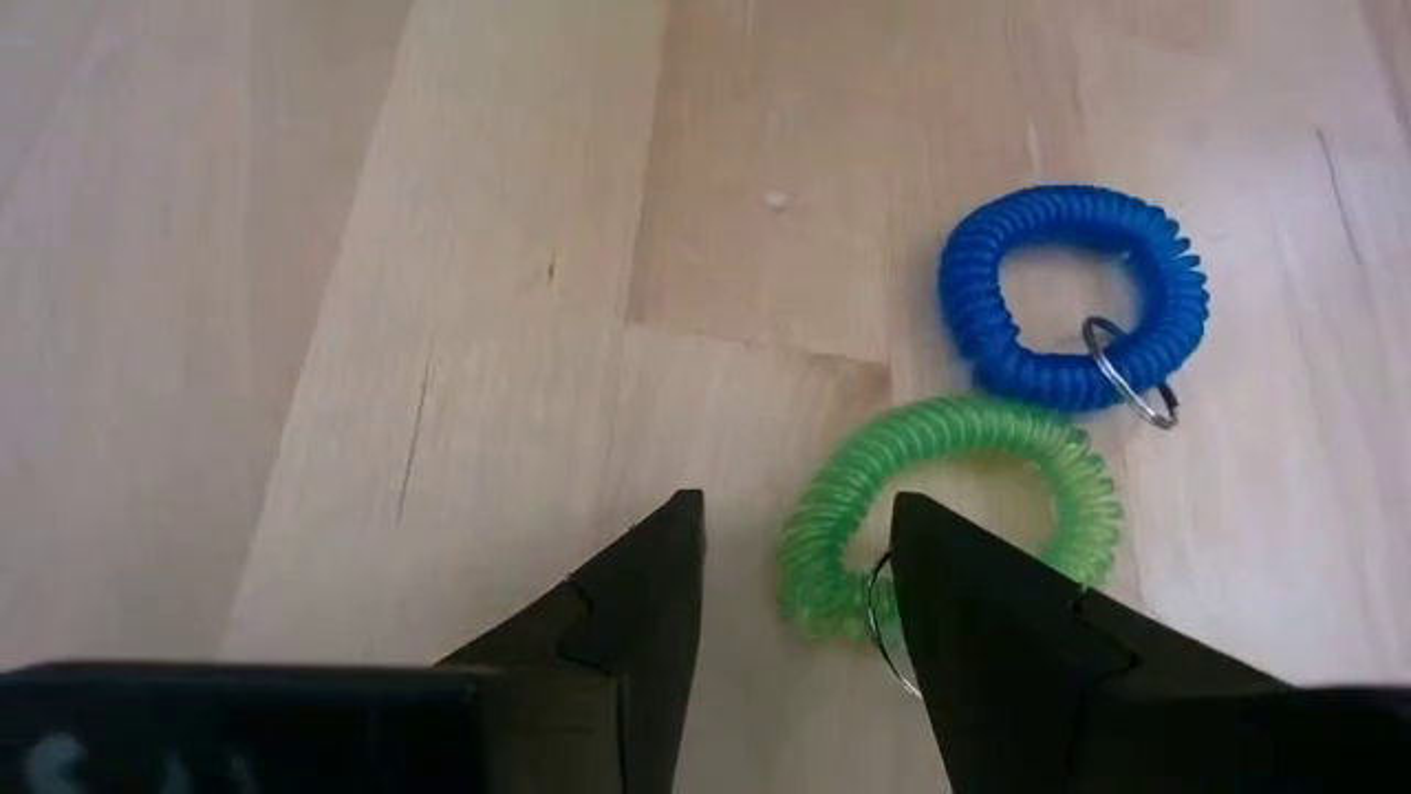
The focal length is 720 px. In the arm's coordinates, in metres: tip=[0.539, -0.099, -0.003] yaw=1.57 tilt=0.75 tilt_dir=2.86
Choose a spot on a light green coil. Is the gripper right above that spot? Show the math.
Light green coil: pixel (942, 428)
Going straight down, the gripper lands at: (777, 528)
Error right in the picture: about 0.023 m
Error up in the picture: about 0.014 m
Picture right, in the arm's axes = (cos(yaw), sin(yaw)) = (cos(1.57), sin(1.57)) = (0.001, 1.000)
Picture up, in the arm's axes = (-sin(yaw), cos(yaw)) = (-1.000, 0.001)
Move = error right * picture right + error up * picture up = 0.023 * (0.001, 1.000) + 0.014 * (-1.000, 0.001) = (-0.014, 0.023) m
New position = tip + move = (0.539, -0.099) + (-0.014, 0.023) = (0.525, -0.076) m
Length of the move = sqrt((-0.014)^2 + 0.023^2) = 0.027 m
Lined up (within 0.02 m)? 0.027 >= 0.02, so no
